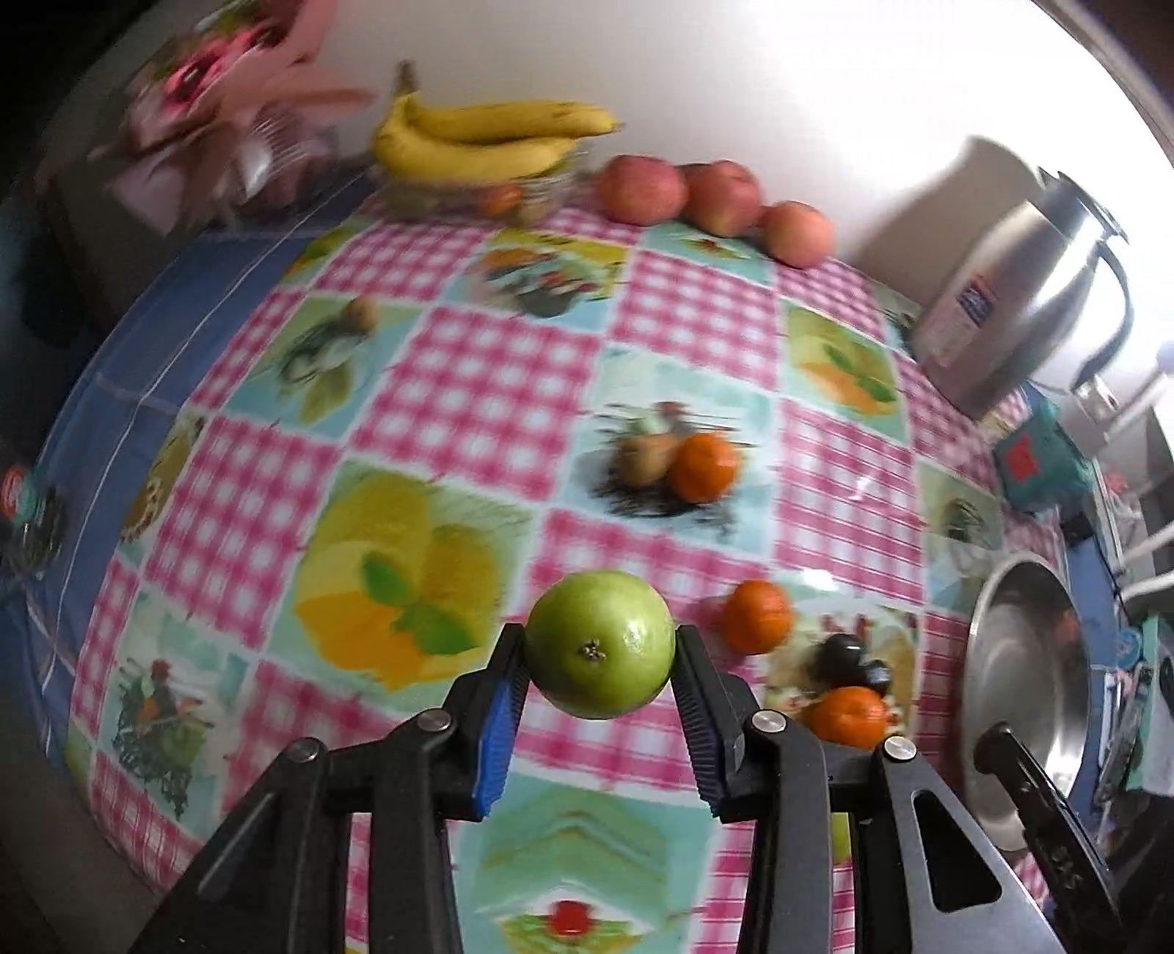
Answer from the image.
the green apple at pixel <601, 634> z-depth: 91mm
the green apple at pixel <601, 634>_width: 34mm
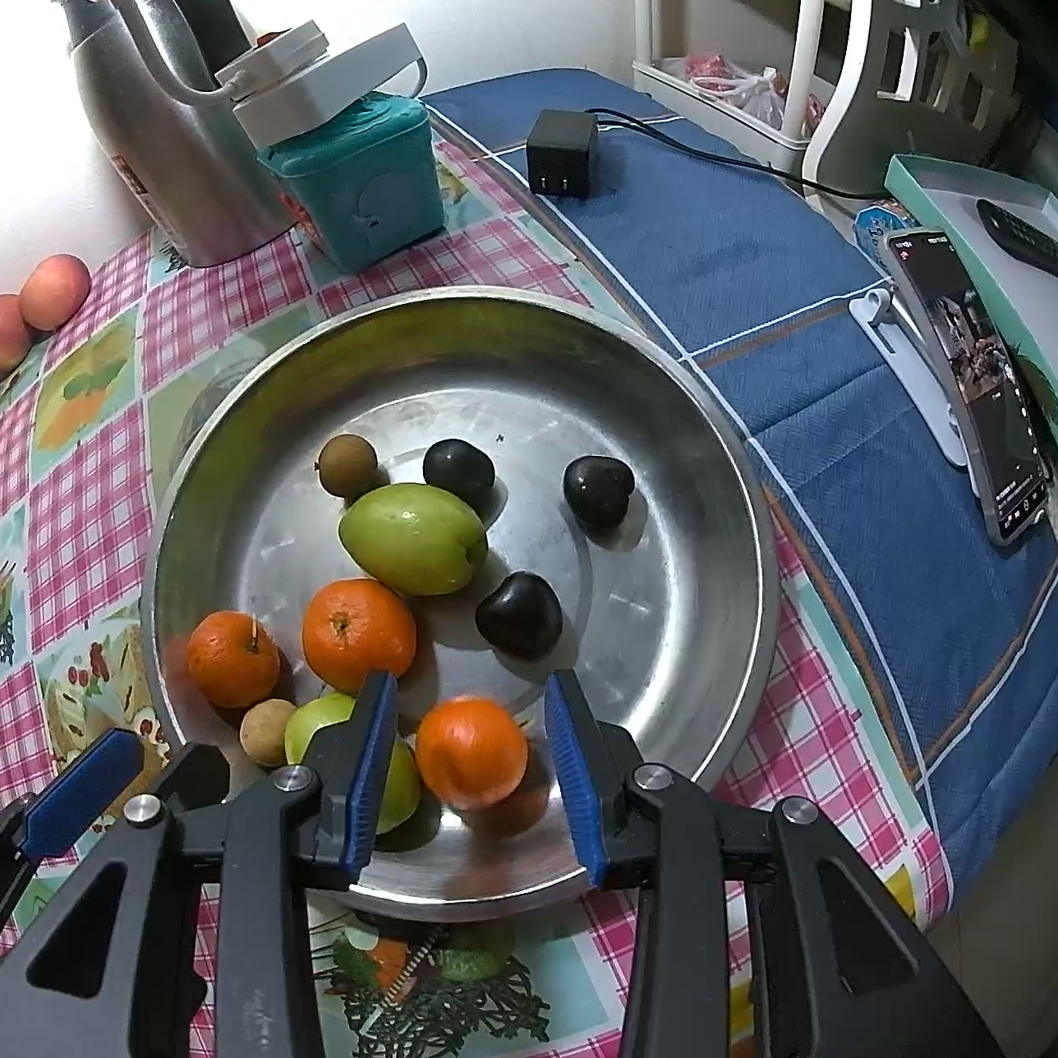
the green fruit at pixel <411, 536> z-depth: 157mm
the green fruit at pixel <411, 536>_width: 46mm
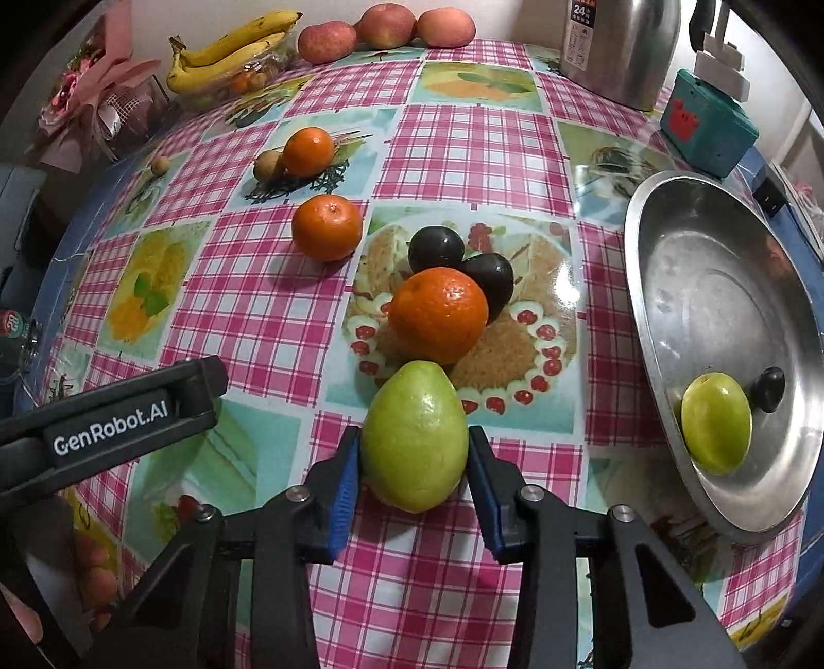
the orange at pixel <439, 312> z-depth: 111mm
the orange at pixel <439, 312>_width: 37mm
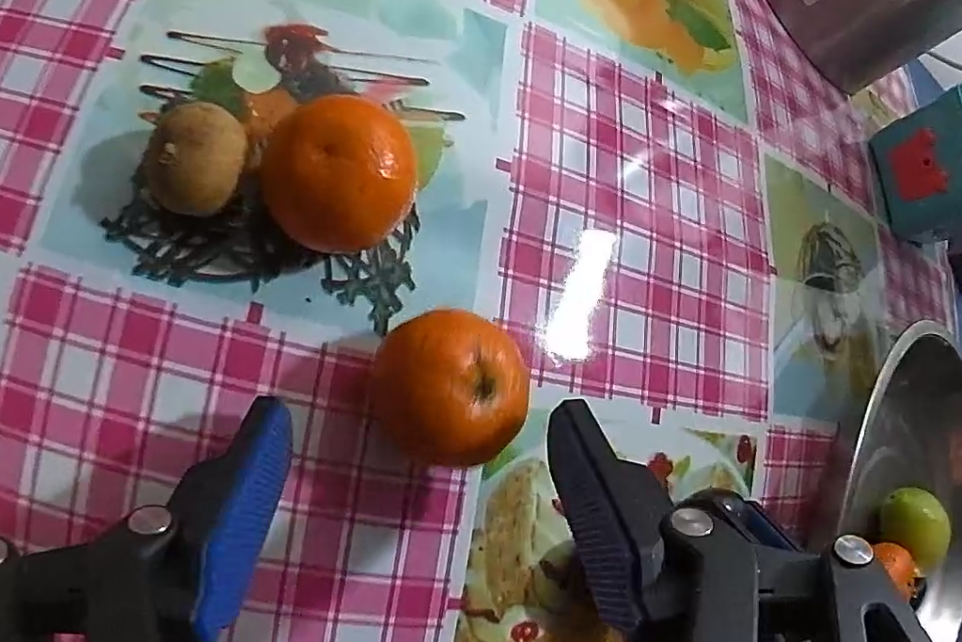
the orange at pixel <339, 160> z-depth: 120mm
